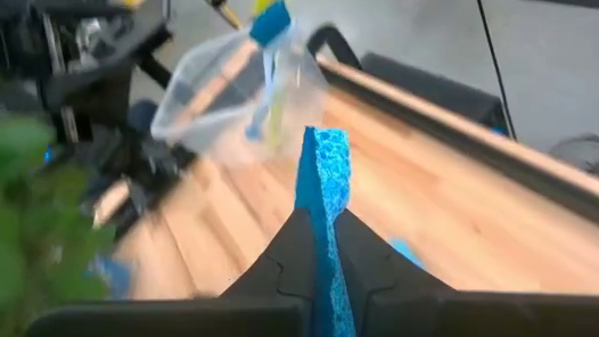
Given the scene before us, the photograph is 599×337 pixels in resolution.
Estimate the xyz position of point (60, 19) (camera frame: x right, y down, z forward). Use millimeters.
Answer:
(-214, -133, 314)

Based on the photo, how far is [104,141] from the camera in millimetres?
636

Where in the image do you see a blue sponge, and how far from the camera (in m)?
(321, 186), 0.101 m

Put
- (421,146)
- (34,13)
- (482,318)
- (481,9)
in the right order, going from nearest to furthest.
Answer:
(482,318), (34,13), (421,146), (481,9)

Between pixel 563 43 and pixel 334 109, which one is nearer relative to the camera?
pixel 334 109

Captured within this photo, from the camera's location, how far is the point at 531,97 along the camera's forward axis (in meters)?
1.334

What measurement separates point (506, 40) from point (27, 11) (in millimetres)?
1653

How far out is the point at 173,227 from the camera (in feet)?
2.215

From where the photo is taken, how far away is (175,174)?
731 millimetres

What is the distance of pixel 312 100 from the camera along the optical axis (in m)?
0.569

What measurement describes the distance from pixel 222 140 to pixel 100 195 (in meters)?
0.478

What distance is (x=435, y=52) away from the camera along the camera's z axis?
5.459 ft

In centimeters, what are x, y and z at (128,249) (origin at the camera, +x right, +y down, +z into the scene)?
(-34.0, 16.1, 71.6)

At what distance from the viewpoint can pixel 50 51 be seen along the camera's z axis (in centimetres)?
31.8

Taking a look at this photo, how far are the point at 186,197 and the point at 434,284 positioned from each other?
26.69 inches

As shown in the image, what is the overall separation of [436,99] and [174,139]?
0.604 meters

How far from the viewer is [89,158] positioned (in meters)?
0.626
